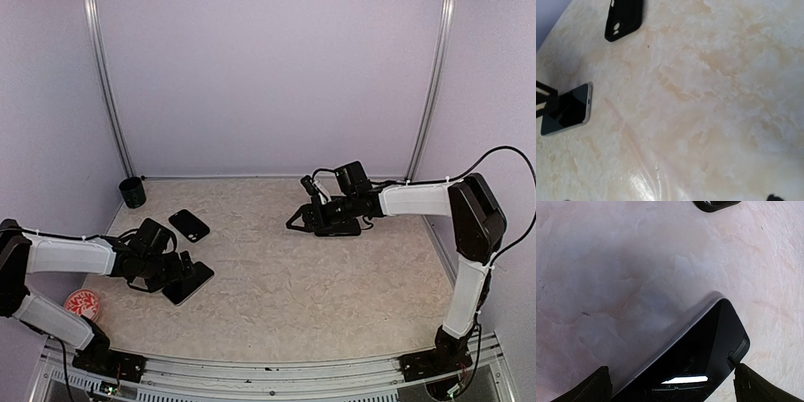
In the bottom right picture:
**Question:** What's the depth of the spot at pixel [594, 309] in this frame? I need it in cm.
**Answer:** About 9.4cm.

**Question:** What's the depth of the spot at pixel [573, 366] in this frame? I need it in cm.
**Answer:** About 8.8cm.

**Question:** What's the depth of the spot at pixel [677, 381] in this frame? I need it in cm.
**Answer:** About 10.8cm.

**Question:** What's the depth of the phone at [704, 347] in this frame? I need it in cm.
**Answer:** About 11.5cm.

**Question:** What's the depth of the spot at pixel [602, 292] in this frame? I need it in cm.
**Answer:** About 9.5cm.

